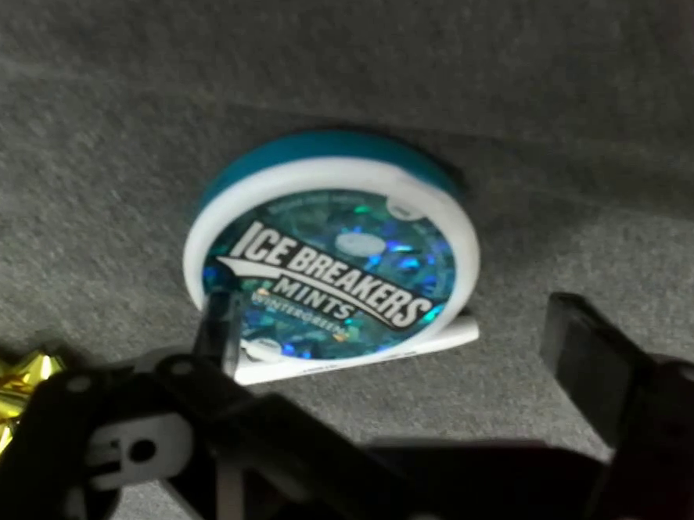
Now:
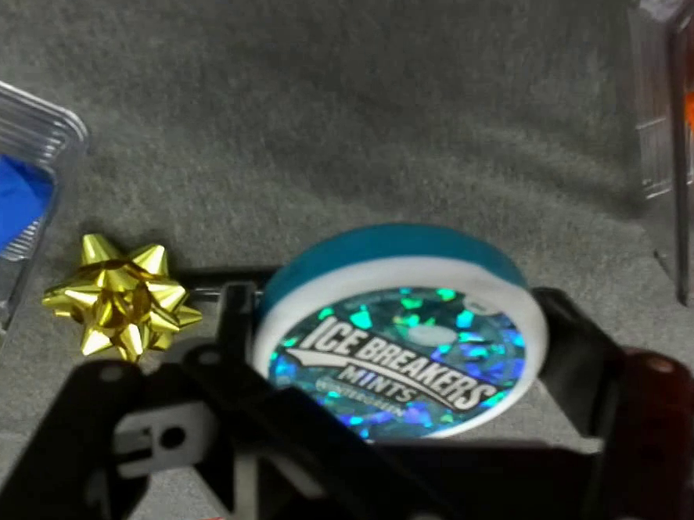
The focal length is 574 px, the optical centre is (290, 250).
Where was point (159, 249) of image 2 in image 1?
[44, 358]
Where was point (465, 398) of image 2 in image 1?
moved
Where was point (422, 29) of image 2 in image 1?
[278, 7]
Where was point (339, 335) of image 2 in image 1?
moved
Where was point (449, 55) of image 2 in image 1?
[339, 39]
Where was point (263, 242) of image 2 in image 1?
[181, 324]
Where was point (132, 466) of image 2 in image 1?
on the gripper
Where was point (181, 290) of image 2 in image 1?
hidden
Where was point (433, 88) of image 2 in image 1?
[333, 93]
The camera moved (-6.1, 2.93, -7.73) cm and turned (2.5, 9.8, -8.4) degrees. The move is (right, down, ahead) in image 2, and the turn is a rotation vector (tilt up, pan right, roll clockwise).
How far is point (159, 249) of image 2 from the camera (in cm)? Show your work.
Match in image 1: (44, 358)
Lens distortion: small
Without the rotation = (44, 358) rotated by (-2.5, -9.8, 8.4) degrees = (-102, 347)
Parallax in x = -102 - 159 = -261 px
Pixels from centre = -102 - 290 = -392 px
Depth = (focal length × move right - pixels from centre × move ahead) / parallax = (574 × (-6.1) - (-392) × (-7.73)) / (-261) = (-3501.4 - 3030.16) / (-261) = -6531.56 / (-261) = 25.0 cm
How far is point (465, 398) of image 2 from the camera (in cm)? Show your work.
Match in image 1: it moved, so can't triangulate
Depth by eye ≈ 16.0 cm
